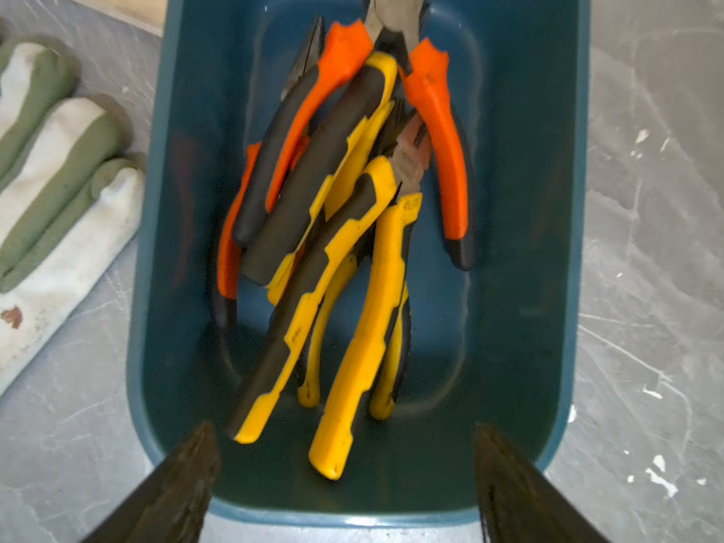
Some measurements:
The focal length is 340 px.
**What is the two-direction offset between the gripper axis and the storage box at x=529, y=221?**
Right by 8.5 centimetres / up by 3.1 centimetres

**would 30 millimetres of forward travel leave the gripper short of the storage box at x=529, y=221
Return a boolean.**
True

